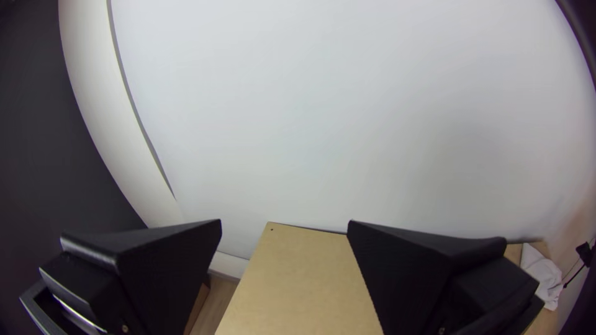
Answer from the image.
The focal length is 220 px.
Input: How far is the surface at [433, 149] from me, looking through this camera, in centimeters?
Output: 36.3 centimeters
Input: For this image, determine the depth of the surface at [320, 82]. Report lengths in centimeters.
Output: 36.0 centimeters
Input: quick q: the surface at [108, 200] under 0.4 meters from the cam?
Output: No
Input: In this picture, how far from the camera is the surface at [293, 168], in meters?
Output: 0.505 meters
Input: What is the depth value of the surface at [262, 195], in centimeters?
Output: 60.0 centimeters
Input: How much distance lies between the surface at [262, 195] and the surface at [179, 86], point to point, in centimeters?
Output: 36.7 centimeters
